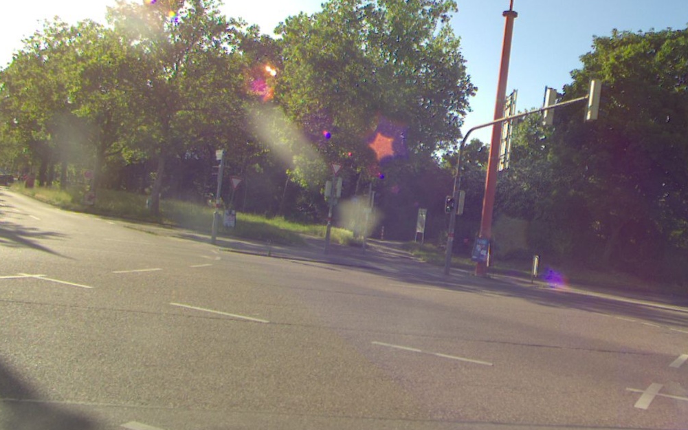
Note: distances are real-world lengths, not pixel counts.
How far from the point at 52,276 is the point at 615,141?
26.6 m

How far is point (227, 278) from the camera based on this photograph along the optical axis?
13536 mm

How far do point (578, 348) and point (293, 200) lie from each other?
55.4 m

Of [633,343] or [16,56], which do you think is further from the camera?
[16,56]

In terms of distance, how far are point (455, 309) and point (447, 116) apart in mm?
35611

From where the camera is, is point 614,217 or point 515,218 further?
point 515,218

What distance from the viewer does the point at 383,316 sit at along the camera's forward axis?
34.0 ft

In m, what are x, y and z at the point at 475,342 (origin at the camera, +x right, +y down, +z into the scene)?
(1.74, 1.61, 8.74)

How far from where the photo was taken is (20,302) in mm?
8073

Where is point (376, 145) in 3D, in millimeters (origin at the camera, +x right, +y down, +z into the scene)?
(2229, -4358, 44353)

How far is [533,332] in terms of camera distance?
33.9ft

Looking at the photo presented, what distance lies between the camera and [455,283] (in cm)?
2110

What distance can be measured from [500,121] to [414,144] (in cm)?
2508

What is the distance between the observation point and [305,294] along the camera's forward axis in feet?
40.4

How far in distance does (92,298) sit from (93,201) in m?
42.2

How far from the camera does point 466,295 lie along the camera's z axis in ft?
53.7

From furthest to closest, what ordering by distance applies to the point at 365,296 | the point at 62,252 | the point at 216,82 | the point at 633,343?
the point at 216,82 > the point at 62,252 > the point at 365,296 > the point at 633,343

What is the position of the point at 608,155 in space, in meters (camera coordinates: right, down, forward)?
(12.46, -2.68, 30.63)

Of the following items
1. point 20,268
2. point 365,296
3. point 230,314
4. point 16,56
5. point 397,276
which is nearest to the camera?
point 230,314

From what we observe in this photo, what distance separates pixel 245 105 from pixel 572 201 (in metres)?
20.7

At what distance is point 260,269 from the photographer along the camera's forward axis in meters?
17.2

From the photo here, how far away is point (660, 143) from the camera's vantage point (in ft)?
95.6
